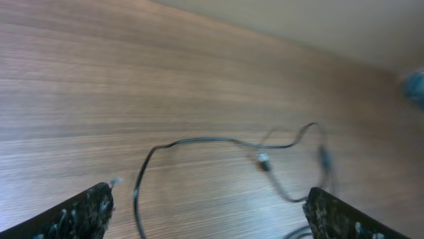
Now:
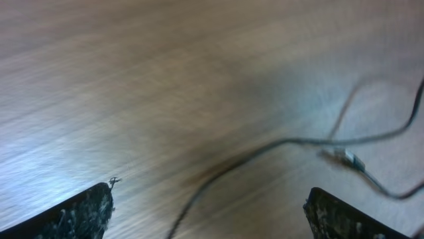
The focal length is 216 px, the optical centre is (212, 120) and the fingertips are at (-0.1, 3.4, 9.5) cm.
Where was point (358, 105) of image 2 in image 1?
[273, 139]
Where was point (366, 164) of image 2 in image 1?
[274, 170]
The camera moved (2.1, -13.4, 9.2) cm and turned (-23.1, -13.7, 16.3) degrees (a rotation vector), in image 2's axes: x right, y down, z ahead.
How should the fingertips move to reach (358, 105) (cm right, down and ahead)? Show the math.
Same point in image 1: (273, 139)
Lens distortion: small
Without the rotation = (273, 139) rotated by (23.1, 13.7, -16.3) degrees = (330, 17)
Shift in y = 17 - 105 = -88 px
Pixels from centre = 17 - 120 = -103 px
Depth = (focal length · move down - pixels from centre · move ahead) / shift = (216 · (-13.4) - (-103) · 9.2) / (-88) = (-2894.4 - (-947.6)) / (-88) = -1946.8 / (-88) = 22.1 cm
Right of the camera ≈ 15.2 cm
Down from the camera ≈ -1.5 cm
From the fingertips = (right, down, depth) - fingertips = (15.2, -1.5, 22.1) - (-0.1, 3.4, 9.5) = (15.3, -4.9, 12.6) cm
Between the fingers? no
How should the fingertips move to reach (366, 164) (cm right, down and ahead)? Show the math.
Same point in image 1: (274, 170)
Lens distortion: small
Without the rotation = (274, 170) rotated by (23.1, 13.7, -16.3) degrees = (336, 53)
Shift in y = 53 - 164 = -111 px
Pixels from centre = 53 - 120 = -67 px
Depth = (focal length · move down - pixels from centre · move ahead) / shift = (216 · (-13.4) - (-67) · 9.2) / (-111) = (-2894.4 - (-616.4)) / (-111) = -2278 / (-111) = 20.5 cm
Right of the camera ≈ 14.8 cm
Down from the camera ≈ 4.3 cm
From the fingertips = (right, down, depth) - fingertips = (14.8, 4.3, 20.5) - (-0.1, 3.4, 9.5) = (14.9, 0.9, 11.0) cm
Between the fingers? no
